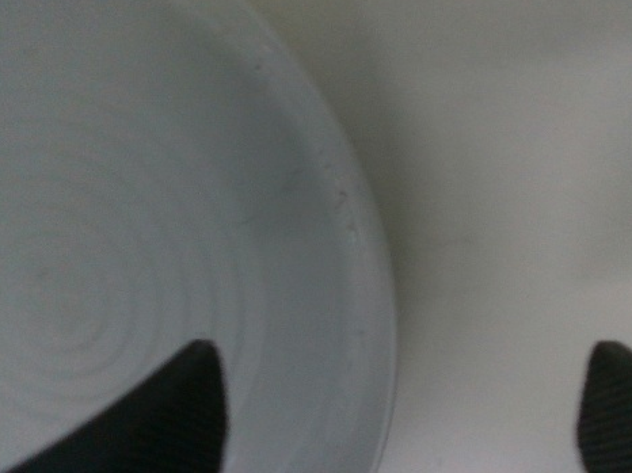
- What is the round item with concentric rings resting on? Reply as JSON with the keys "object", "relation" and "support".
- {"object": "round item with concentric rings", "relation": "on", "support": "pale surface"}
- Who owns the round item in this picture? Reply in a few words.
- Can't tell from the photo.
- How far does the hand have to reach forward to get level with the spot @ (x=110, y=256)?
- Approximately 4.6 cm
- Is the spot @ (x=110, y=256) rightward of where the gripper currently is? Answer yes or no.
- No
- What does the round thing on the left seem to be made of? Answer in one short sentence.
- It looks like it could be plastic, though the blur makes it hard to be sure.
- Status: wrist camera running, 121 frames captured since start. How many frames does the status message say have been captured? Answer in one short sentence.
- The status message says 121 frames have been captured.
